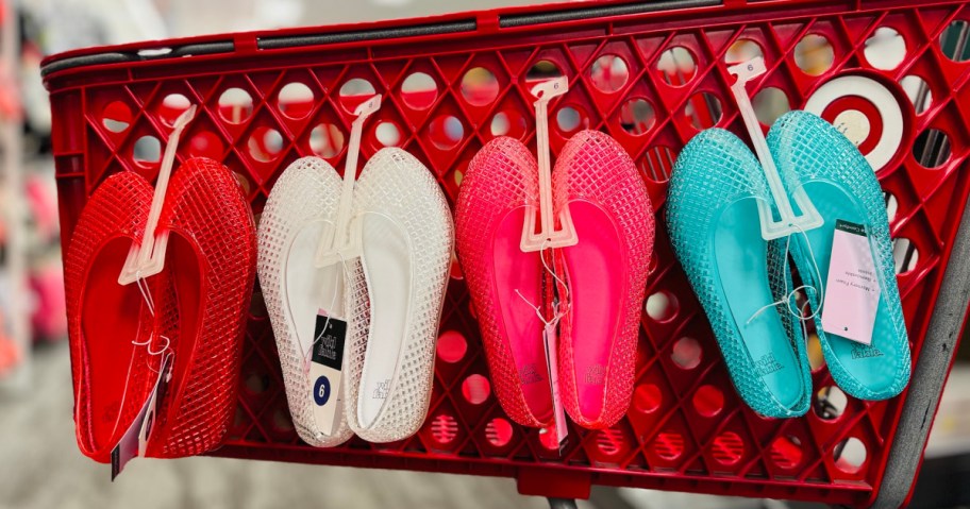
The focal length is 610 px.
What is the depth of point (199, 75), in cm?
52.5
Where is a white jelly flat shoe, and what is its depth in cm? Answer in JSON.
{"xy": [396, 294], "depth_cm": 52.0}
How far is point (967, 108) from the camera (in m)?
0.492
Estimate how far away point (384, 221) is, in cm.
51.3
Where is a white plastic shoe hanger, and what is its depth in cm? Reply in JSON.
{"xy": [770, 167], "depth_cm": 47.9}
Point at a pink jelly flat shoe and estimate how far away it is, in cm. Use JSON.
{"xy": [601, 275], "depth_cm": 51.5}
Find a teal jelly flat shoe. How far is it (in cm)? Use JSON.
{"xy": [739, 271], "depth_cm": 51.0}
